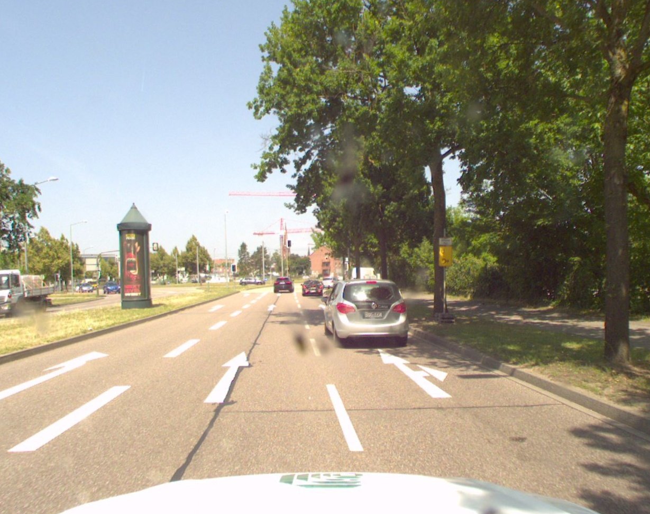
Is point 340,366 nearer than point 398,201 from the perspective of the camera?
Yes

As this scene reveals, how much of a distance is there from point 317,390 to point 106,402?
2.79 metres

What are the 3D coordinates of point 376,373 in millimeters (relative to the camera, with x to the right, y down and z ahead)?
(817, 1881, 8284)

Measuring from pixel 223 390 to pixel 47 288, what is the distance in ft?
95.0

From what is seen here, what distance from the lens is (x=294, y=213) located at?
19.5 m

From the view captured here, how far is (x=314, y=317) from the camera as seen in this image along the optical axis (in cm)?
2107

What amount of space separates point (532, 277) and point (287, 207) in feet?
33.6

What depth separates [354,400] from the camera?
6.48 m

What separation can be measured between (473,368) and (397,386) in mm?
2172

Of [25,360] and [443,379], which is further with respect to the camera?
[25,360]

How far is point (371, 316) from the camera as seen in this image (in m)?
11.1

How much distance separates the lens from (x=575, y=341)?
10.8 meters

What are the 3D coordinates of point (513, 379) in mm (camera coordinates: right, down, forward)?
(2891, 1857, 7895)

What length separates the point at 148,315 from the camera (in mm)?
20311

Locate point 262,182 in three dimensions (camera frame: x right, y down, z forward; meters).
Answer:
(-2.49, -2.88, 20.22)

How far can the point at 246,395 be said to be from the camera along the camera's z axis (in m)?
6.90

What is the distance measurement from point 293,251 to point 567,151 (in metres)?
47.7

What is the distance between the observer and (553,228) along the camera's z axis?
20472mm

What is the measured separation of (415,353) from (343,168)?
12.2 m

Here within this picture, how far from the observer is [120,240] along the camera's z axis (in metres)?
26.0

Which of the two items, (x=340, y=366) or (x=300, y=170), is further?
(x=300, y=170)

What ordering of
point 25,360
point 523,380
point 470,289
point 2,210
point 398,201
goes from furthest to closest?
1. point 2,210
2. point 470,289
3. point 398,201
4. point 25,360
5. point 523,380

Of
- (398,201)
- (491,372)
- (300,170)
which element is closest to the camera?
(491,372)
